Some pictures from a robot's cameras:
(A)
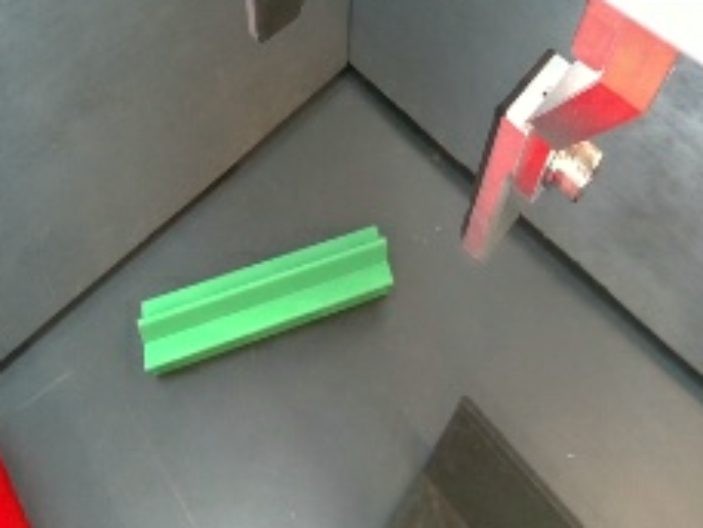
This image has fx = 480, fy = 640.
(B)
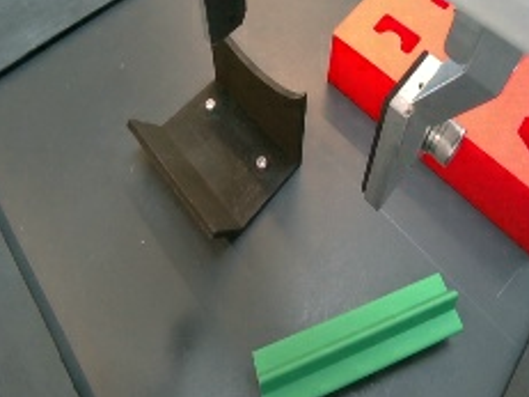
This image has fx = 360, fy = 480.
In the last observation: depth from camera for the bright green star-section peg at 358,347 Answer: The distance between the lens and the bright green star-section peg at 358,347 is 24.6 centimetres.
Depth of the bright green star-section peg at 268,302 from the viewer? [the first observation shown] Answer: The camera is separated from the bright green star-section peg at 268,302 by 28.9 centimetres.
